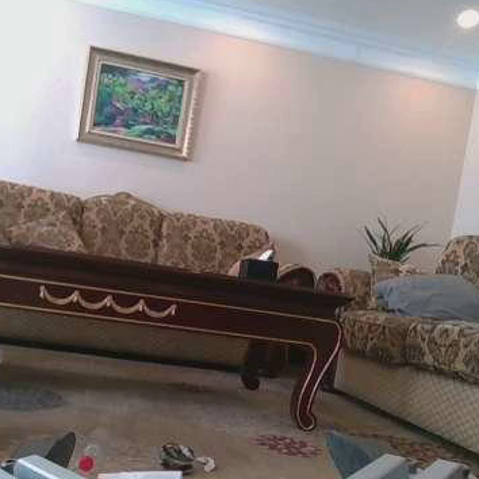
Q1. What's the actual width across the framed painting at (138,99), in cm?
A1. 79

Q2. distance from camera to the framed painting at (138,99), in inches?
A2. 147

